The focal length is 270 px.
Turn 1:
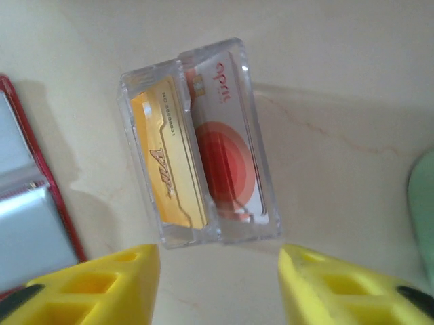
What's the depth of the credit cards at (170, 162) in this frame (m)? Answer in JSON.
{"estimate_m": 0.158}
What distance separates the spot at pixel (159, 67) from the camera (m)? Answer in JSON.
{"estimate_m": 0.144}
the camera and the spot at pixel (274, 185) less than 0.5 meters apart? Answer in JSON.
{"estimate": true}
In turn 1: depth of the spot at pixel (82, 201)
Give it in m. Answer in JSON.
{"estimate_m": 0.196}
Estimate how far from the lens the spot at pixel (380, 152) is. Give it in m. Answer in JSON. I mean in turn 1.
{"estimate_m": 0.198}
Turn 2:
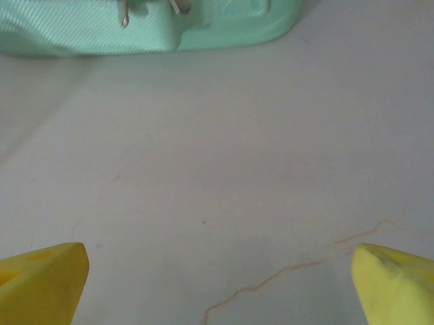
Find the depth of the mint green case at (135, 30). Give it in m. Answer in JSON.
{"estimate_m": 0.146}
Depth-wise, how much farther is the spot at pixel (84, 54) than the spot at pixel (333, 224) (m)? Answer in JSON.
{"estimate_m": 0.060}
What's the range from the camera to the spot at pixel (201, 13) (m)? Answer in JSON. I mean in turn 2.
{"estimate_m": 0.154}
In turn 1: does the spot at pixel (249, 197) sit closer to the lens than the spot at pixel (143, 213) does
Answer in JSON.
{"estimate": true}
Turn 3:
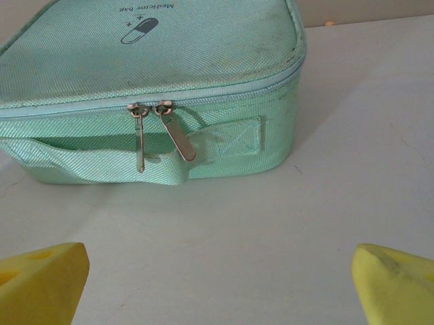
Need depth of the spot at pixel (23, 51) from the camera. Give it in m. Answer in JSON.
{"estimate_m": 0.224}
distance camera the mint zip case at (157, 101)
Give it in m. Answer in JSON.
{"estimate_m": 0.157}
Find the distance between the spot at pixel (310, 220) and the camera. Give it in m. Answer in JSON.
{"estimate_m": 0.181}
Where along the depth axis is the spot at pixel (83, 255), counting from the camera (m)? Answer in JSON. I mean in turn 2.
{"estimate_m": 0.093}
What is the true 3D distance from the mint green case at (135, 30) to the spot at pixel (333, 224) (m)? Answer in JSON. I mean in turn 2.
{"estimate_m": 0.150}
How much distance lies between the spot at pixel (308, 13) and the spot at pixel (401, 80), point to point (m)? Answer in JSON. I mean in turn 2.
{"estimate_m": 0.079}
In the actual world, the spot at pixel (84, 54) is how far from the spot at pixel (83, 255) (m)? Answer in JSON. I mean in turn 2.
{"estimate_m": 0.165}
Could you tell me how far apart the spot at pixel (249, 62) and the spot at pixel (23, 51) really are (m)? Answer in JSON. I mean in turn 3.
{"estimate_m": 0.197}
